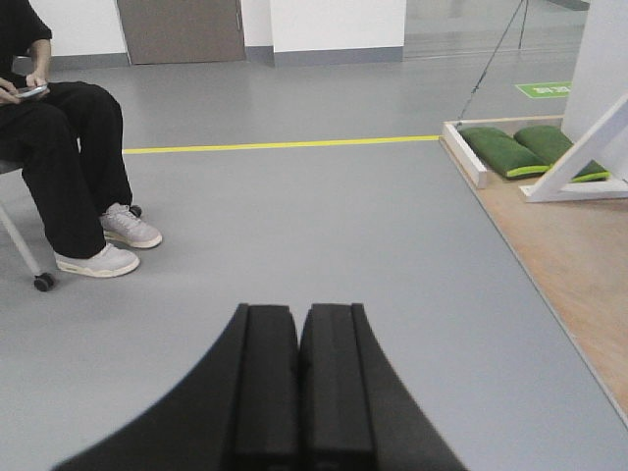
Q1. From this vantage point, how far off is the green floor sign at (545, 89)? (in meters) Use a full sentence.
A1. In camera coordinates, the green floor sign at (545, 89) has a depth of 2.95 m.

Q2. What is the distance between the camera and the surface at (407, 91)? (in meters) Use a full sentence.
A2. The surface at (407, 91) sits 3.03 m from the camera.

Q3. So how far away from us is the surface at (522, 422) in this picture? (in meters) Use a full sentence.
A3. The estimated depth of the surface at (522, 422) from the camera is 1.08 m.

Q4. In this image, which is closer: the surface at (572, 134) or the surface at (76, 424)? Use a full sentence.
A4. Weighing the surface at (572, 134) against the surface at (76, 424) for camera distance, the nearer is the surface at (76, 424).

Q5. Can you tell how far the surface at (101, 107) is from the camera? (in meters) Use a full sentence.
A5. The z-distance from the camera to the surface at (101, 107) is 1.50 m.

